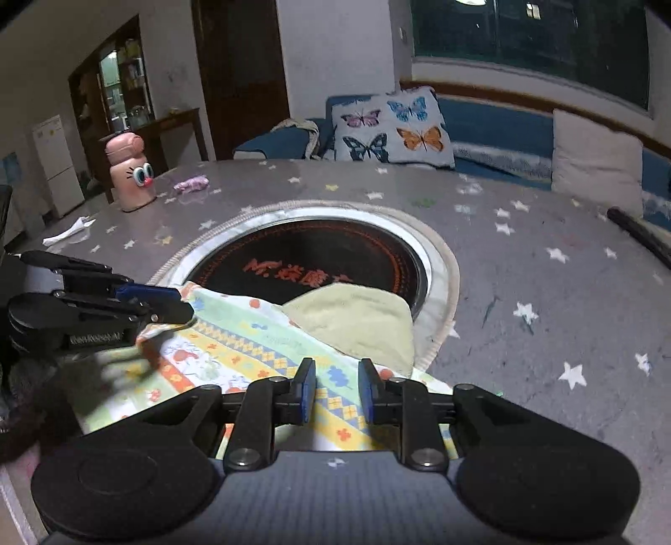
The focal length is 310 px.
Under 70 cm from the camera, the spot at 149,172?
Yes.

